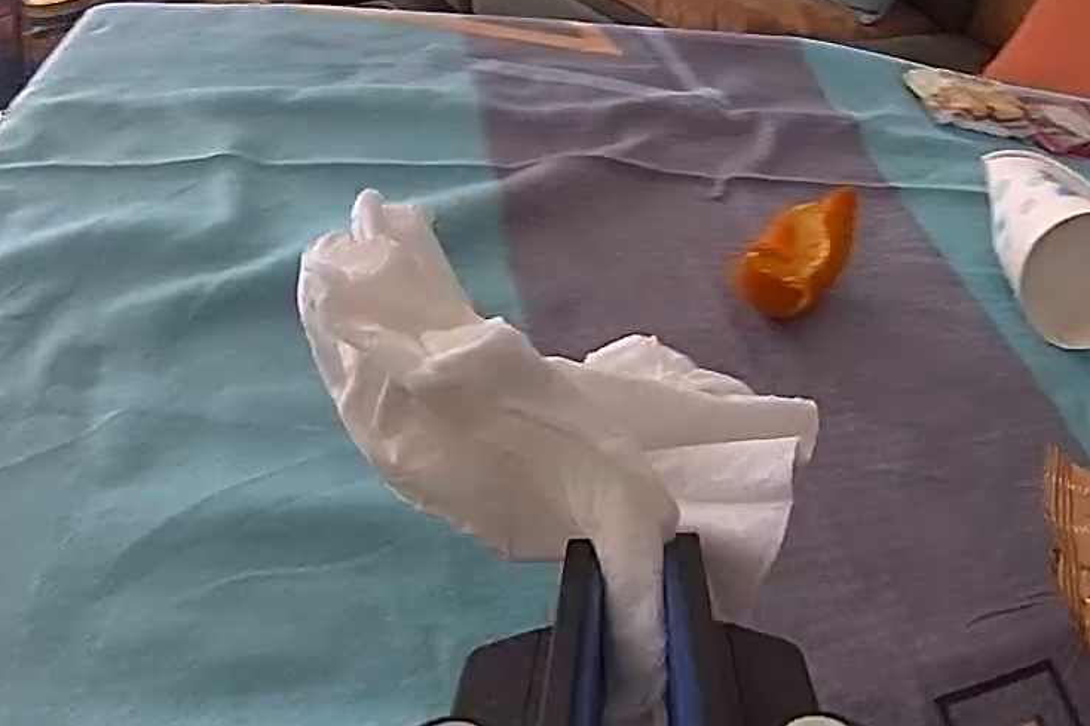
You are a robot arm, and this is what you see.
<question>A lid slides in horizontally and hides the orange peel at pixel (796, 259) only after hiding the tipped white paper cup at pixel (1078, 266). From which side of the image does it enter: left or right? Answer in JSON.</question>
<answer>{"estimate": "right"}</answer>
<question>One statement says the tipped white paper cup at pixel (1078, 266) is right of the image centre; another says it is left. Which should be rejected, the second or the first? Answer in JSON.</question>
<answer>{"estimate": "the second"}</answer>
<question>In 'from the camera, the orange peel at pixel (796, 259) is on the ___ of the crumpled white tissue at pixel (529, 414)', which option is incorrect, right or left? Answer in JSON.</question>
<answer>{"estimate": "left"}</answer>
